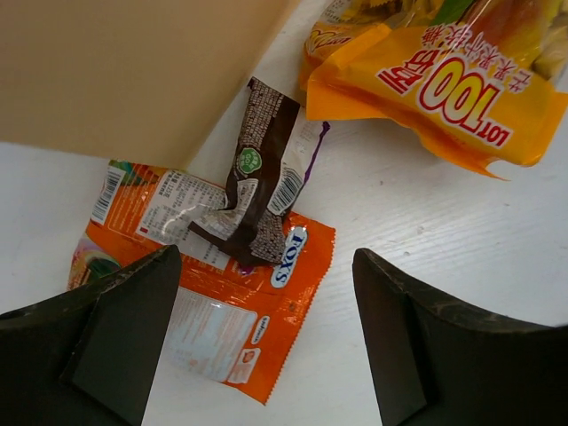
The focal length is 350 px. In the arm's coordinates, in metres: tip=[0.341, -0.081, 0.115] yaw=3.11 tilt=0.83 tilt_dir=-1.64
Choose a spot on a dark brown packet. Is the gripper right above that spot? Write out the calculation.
Dark brown packet: pixel (267, 168)
Where the gripper would land: (265, 240)
Error right in the image ≈ 0.002 m
Error up in the image ≈ 0.042 m
Image right, in the arm's axes = (cos(yaw), sin(yaw)) = (cos(3.11), sin(3.11)) = (-1.000, 0.032)
Image up, in the arm's axes = (-sin(yaw), cos(yaw)) = (-0.032, -1.000)
Move = error right × image right + error up × image up = 0.002 × (-1.000, 0.032) + 0.042 × (-0.032, -1.000) = (-0.003, -0.042) m
Goal = tip + move = (0.341, -0.081) + (-0.003, -0.042) = (0.338, -0.123) m
Length of the move = √((-0.003)² + (-0.042)²) = 0.042 m
Lined up (within 0.02 m)? 0.042 ≥ 0.02, so no
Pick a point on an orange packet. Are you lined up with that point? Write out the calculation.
Orange packet: pixel (226, 319)
Where the gripper would land: (265, 240)
Error right in the image ≈ -0.025 m
Error up in the image ≈ -0.054 m
Image right, in the arm's axes = (cos(yaw), sin(yaw)) = (cos(3.11), sin(3.11)) = (-1.000, 0.032)
Image up, in the arm's axes = (-sin(yaw), cos(yaw)) = (-0.032, -1.000)
Move = error right × image right + error up × image up = -0.025 × (-1.000, 0.032) + (-0.054) × (-0.032, -1.000) = (0.027, 0.053) m
Goal = tip + move = (0.341, -0.081) + (0.027, 0.053) = (0.368, -0.028) m
Length of the move = √(0.027² + 0.053²) = 0.059 m
Lined up (within 0.02 m)? 0.059 ≥ 0.02, so no
